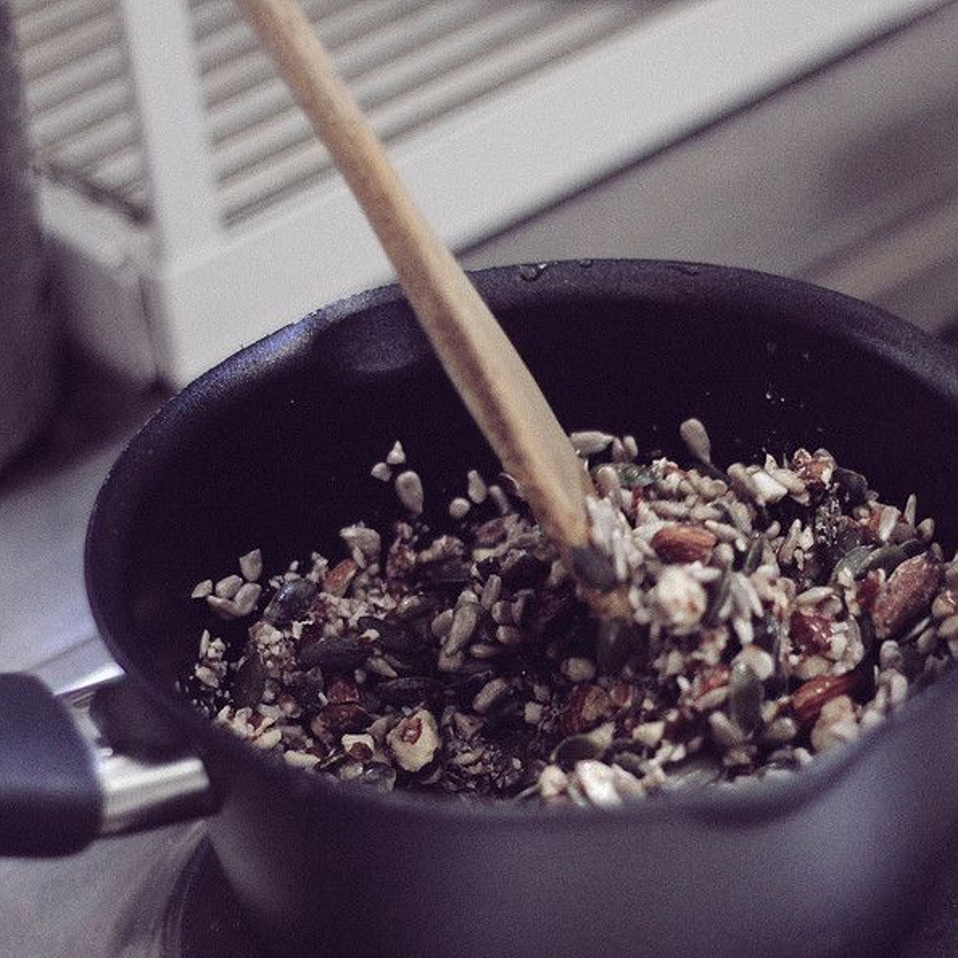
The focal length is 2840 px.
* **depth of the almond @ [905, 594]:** 0.53 m
